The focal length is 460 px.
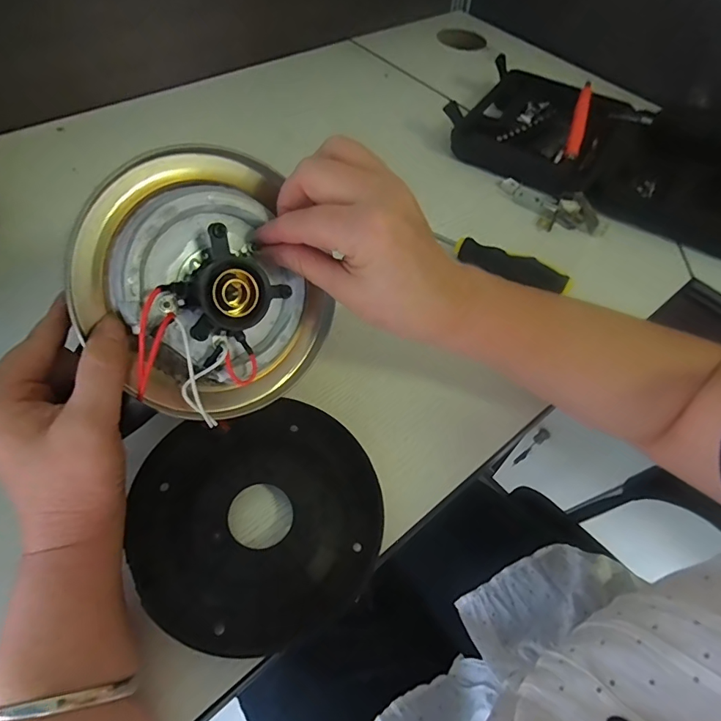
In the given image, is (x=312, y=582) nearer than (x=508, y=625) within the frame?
Yes

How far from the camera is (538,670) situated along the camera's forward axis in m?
0.249

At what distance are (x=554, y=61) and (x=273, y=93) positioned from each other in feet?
1.494

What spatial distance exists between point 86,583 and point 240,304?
151 mm

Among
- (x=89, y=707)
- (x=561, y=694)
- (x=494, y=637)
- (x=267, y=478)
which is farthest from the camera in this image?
(x=494, y=637)

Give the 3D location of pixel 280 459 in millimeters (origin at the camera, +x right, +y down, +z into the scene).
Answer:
(-52, 65, 300)

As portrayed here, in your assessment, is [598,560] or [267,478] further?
[598,560]

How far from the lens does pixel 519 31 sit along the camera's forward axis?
774 mm

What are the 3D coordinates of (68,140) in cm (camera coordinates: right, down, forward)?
(-32.0, -24.2, 50.7)

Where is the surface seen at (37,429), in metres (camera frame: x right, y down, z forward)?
(-0.142, 0.031, 0.202)

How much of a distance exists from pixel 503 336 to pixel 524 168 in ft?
1.075

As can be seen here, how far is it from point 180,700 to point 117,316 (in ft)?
0.656

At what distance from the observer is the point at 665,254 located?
18.19 inches

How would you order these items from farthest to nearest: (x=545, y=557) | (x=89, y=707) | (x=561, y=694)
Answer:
(x=545, y=557) → (x=561, y=694) → (x=89, y=707)

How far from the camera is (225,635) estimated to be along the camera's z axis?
24.6cm

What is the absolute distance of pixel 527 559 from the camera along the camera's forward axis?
1.580ft

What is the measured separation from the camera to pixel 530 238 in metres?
0.479

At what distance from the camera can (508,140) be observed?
0.516m

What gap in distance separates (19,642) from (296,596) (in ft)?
0.429

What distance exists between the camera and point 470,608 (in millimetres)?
464

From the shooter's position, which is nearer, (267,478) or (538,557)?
(267,478)

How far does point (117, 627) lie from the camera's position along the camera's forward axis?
21.9 centimetres
